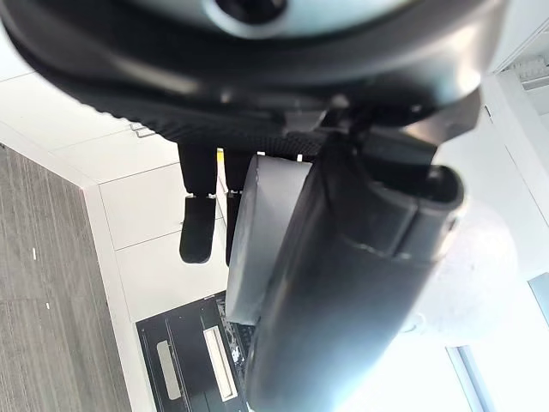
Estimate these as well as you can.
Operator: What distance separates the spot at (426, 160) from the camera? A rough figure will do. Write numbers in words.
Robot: six centimetres
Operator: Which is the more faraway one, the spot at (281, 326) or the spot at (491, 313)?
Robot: the spot at (491, 313)
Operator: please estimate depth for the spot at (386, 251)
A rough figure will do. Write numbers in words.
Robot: five centimetres
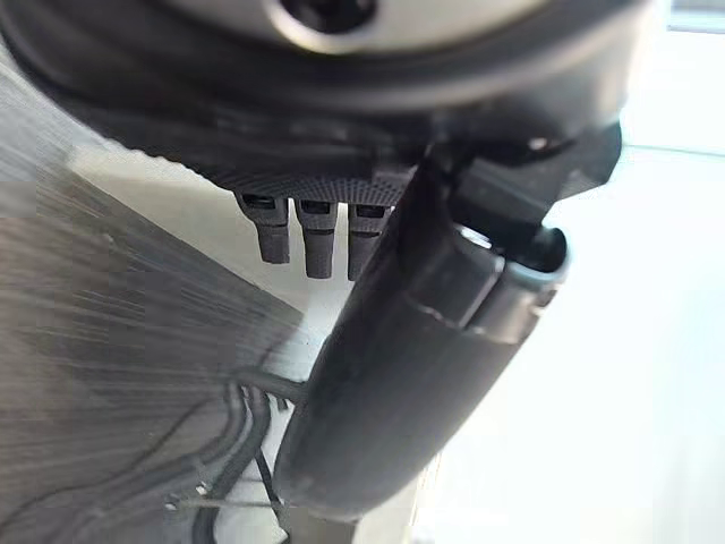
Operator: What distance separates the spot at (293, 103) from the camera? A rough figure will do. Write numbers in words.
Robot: five centimetres
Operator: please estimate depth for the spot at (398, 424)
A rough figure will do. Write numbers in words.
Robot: seven centimetres
